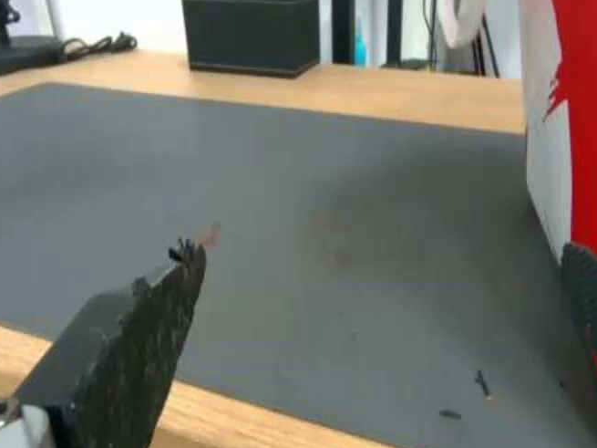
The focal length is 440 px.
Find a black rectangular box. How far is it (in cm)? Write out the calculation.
Position in the image: (241, 29)
Edge pixels: (186, 30), (318, 33)
Size in the image = √((318 − 186)² + (33 − 30)²) = 132 px
True size ≈ 22.3 cm
Depth = focal length × true size ÷ size in the image = 440 × 22.3 ÷ 132 = 74.3 cm
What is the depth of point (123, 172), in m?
0.442
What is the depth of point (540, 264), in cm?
32.2
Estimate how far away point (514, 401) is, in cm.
23.0
